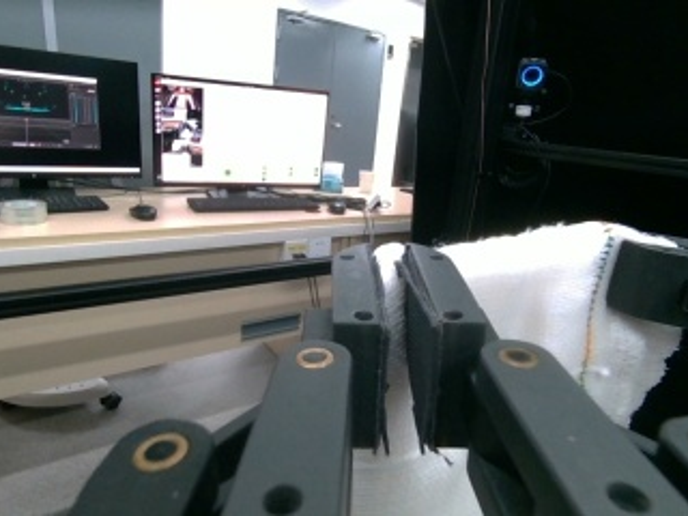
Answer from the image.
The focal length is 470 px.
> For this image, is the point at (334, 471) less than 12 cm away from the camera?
Yes
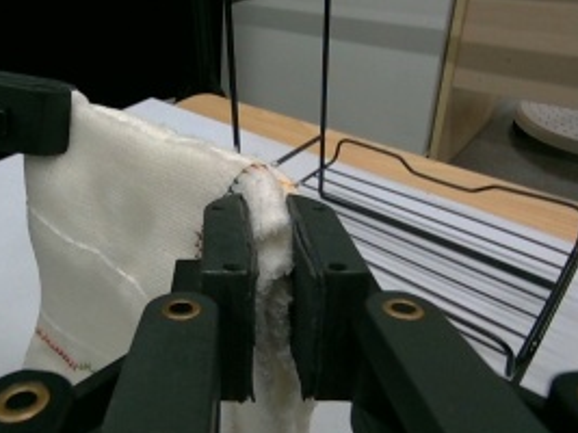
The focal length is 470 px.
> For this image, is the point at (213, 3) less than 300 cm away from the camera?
Yes
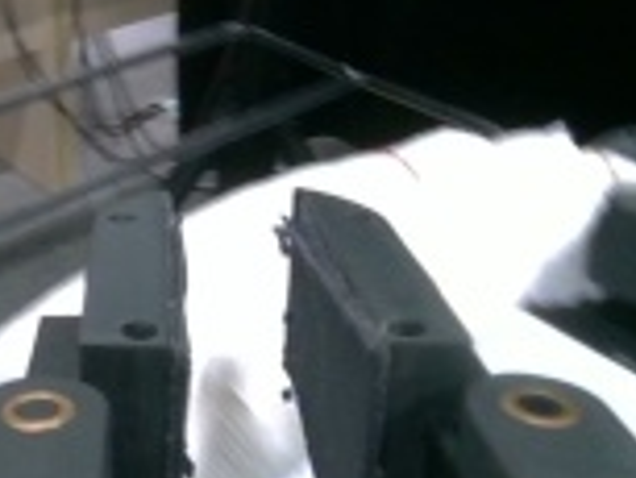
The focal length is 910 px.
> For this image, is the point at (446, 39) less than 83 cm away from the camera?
No
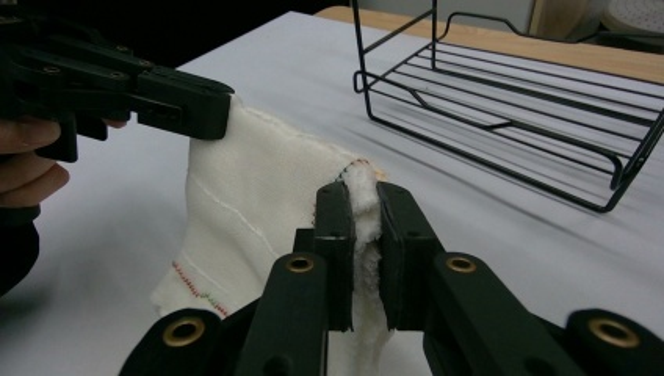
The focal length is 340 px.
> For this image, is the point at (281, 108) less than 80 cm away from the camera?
Yes
